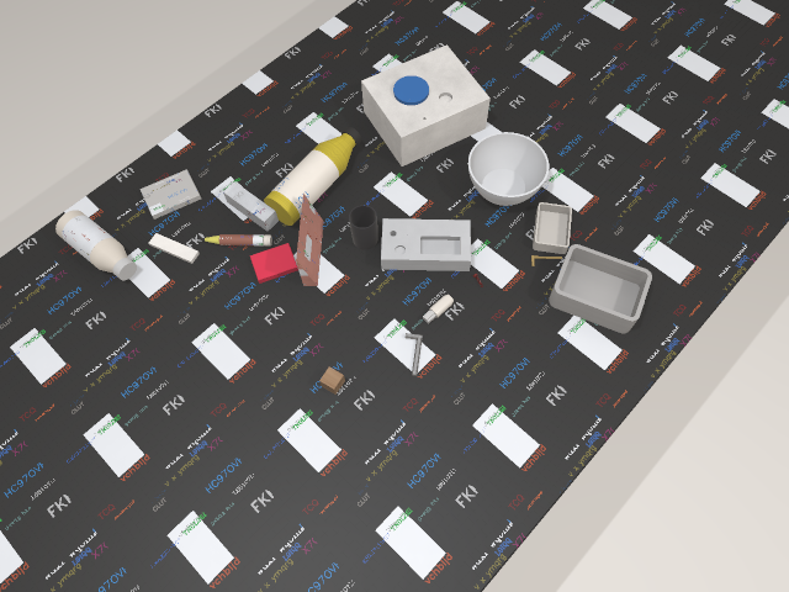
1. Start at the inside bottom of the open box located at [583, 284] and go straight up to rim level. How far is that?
approximately 1.4 inches
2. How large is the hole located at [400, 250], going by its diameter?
approximately 0.6 inches
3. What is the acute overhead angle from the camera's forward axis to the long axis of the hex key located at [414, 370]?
approximately 11°
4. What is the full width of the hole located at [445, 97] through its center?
approximately 0.8 inches
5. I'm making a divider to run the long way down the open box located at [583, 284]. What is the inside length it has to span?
approximately 4.1 inches
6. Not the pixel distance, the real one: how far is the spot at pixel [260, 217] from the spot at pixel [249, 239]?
approximately 1.4 inches
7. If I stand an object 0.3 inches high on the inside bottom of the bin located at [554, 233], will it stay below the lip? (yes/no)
yes
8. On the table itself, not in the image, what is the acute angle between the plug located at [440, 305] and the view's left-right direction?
approximately 44°
